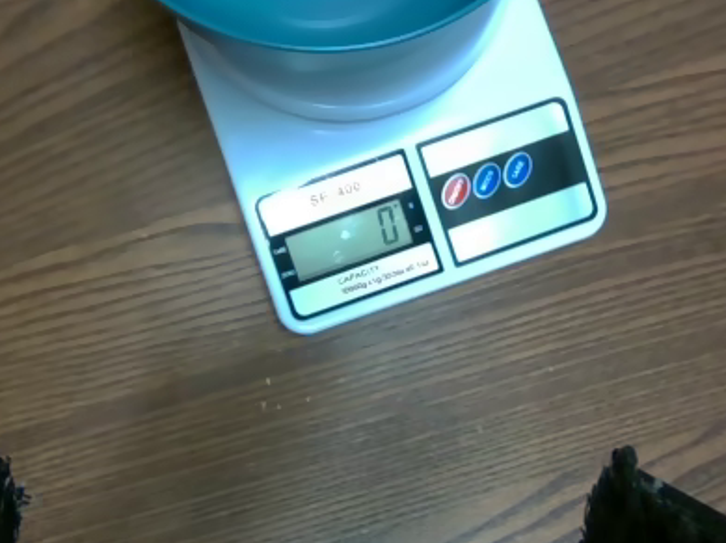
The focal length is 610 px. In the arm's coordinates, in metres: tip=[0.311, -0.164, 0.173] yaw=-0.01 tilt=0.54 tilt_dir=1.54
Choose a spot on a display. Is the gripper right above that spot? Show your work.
Display: at (367, 233)
Spot straight below the gripper: (304, 388)
Offset right in the picture ≈ 0.026 m
Offset up in the picture ≈ 0.068 m
Picture right, in the arm's axes = (cos(yaw), sin(yaw)) = (cos(-0.01), sin(-0.01)) = (1.000, -0.010)
Picture up, in the arm's axes = (-sin(yaw), cos(yaw)) = (0.010, 1.000)
Move = offset right × picture right + offset up × picture up = 0.026 × (1.000, -0.010) + 0.068 × (0.010, 1.000) = (0.027, 0.068) m
Target = tip + move = (0.311, -0.164) + (0.027, 0.068) = (0.338, -0.096) m
Distance to move = √(0.027² + 0.068²) = 0.073 m
Lined up (within 0.02 m)? 0.073 ≥ 0.02, so no
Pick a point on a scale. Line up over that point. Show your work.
Scale: at (419, 196)
Spot straight below the gripper: (304, 388)
Offset right in the picture ≈ 0.048 m
Offset up in the picture ≈ 0.084 m
Picture right, in the arm's axes = (cos(yaw), sin(yaw)) = (cos(-0.01), sin(-0.01)) = (1.000, -0.010)
Picture up, in the arm's axes = (-sin(yaw), cos(yaw)) = (0.010, 1.000)
Move = offset right × picture right + offset up × picture up = 0.048 × (1.000, -0.010) + 0.084 × (0.010, 1.000) = (0.049, 0.084) m
Target = tip + move = (0.311, -0.164) + (0.049, 0.084) = (0.360, -0.080) m
Distance to move = √(0.049² + 0.084²) = 0.097 m
Lined up before the move (within 0.02 m)? 0.097 ≥ 0.02, so no
